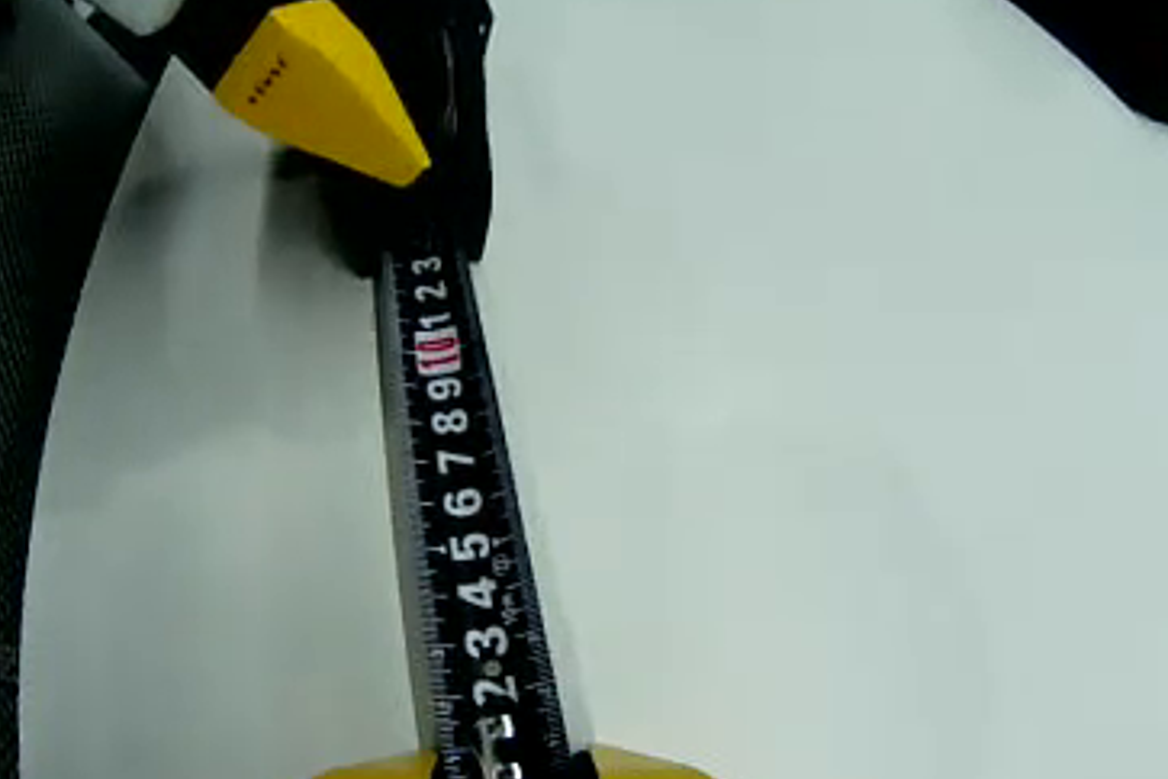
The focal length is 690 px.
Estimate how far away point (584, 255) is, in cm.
18.8
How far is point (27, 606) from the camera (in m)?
0.143
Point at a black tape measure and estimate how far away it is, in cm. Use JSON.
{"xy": [471, 590], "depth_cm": 13.1}
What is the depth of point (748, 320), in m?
0.175
